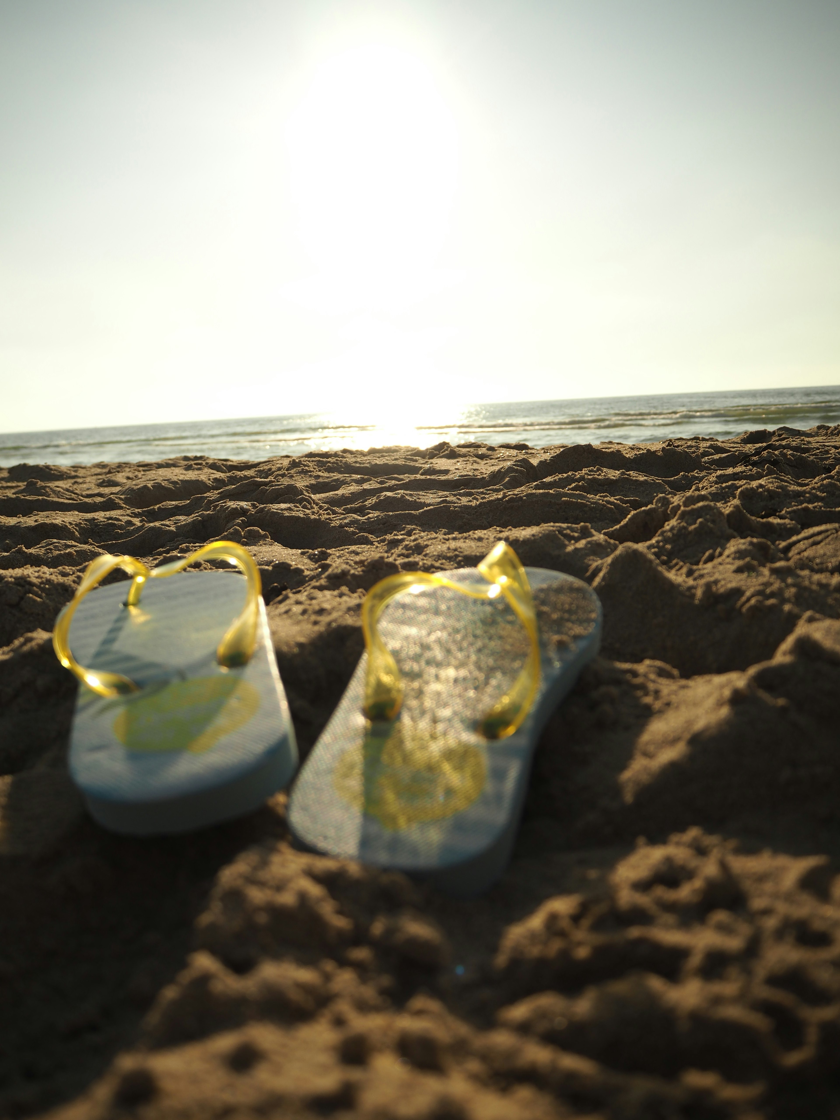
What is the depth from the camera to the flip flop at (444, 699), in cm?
29.6
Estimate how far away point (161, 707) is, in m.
0.30
